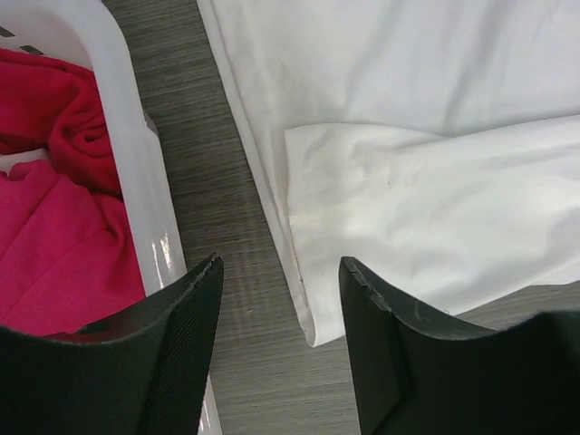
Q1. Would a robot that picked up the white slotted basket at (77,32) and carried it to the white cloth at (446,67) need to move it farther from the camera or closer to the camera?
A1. farther

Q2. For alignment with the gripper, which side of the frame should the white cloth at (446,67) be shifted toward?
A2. left

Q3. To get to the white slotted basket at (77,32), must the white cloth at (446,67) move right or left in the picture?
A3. left

